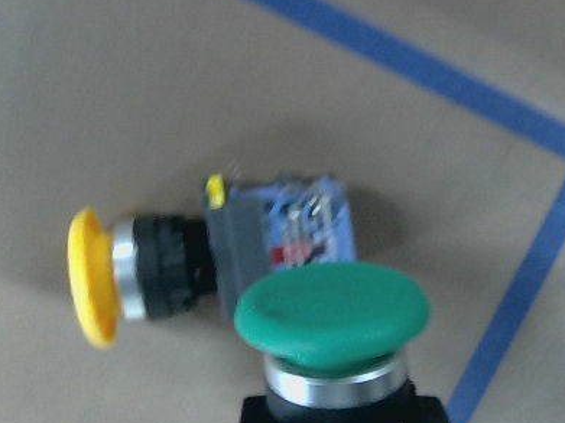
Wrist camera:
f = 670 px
Pixel [168, 380] vs the green-capped button near [333, 312]: is the first one farther from the camera?

yes

Where along the depth axis is the loose yellow-capped button near [177, 266], counting from the camera? In inches, please. Leave out the unit.

7.2

What distance separates pixel [532, 211] from the camera? In inches, please. Leave out the unit.

8.4

